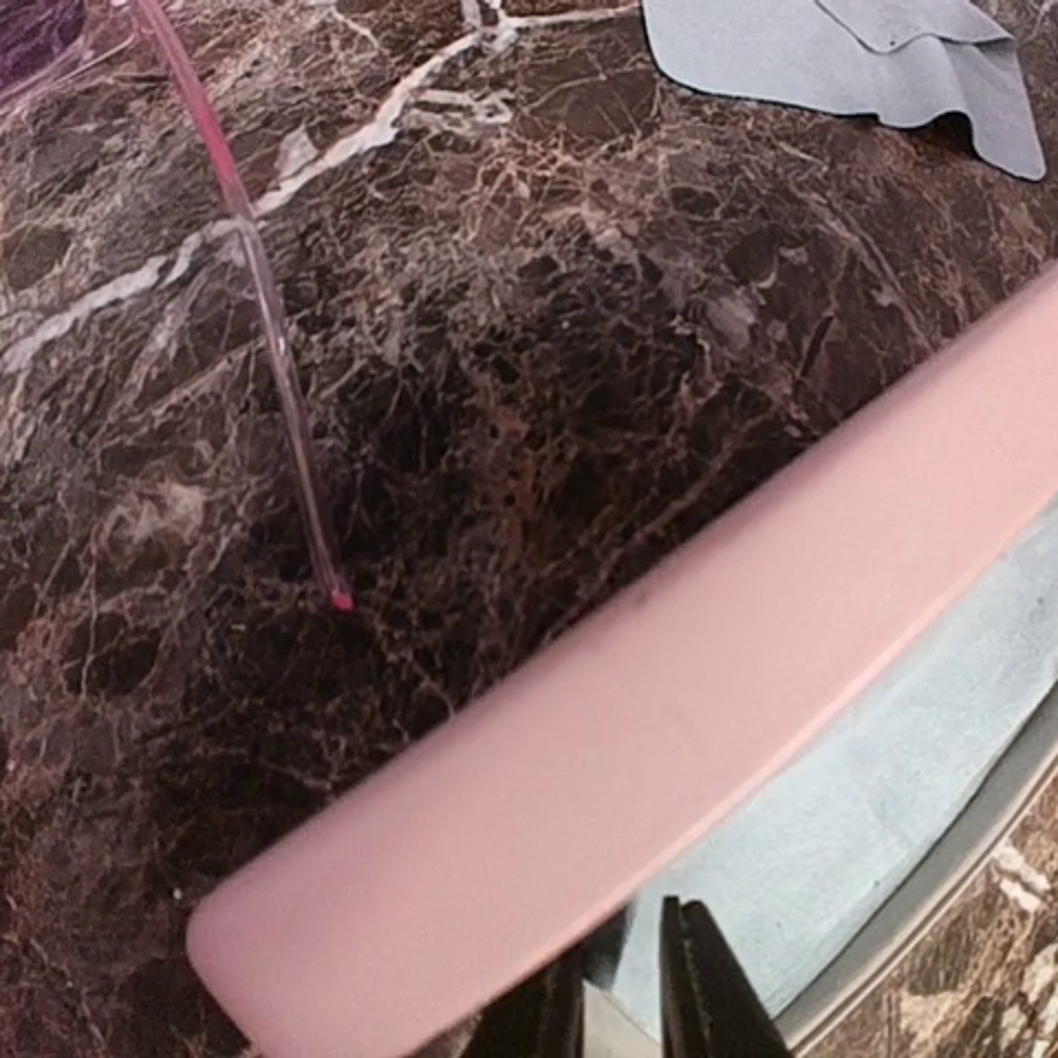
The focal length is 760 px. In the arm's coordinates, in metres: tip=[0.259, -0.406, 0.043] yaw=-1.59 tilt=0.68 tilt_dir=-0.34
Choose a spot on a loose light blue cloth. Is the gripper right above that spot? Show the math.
Loose light blue cloth: at (845, 56)
Where the gripper would land: (623, 933)
Gap right in the image ≈ 0.072 m
Gap up in the image ≈ 0.195 m
Image right, in the arm's axes = (cos(yaw), sin(yaw)) = (cos(-1.59), sin(-1.59)) = (-0.019, -1.000)
Image up, in the arm's axes = (-sin(yaw), cos(yaw)) = (1.000, -0.019)
Move = gap right × image right + gap up × image up = 0.072 × (-0.019, -1.000) + 0.195 × (1.000, -0.019) = (0.194, -0.076) m
Goal = tip + move = (0.259, -0.406) + (0.194, -0.076) = (0.453, -0.482) m
Length of the move = √(0.194² + (-0.076)²) = 0.208 m
Lined up (within 0.02 m)? 0.208 ≥ 0.02, so no
